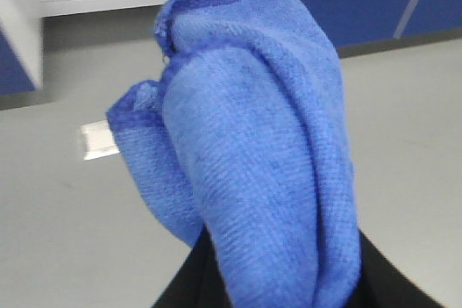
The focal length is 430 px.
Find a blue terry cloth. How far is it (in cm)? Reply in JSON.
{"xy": [253, 175], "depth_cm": 9.9}
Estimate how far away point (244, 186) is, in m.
0.098
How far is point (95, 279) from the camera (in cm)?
100.1
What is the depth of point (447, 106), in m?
1.395
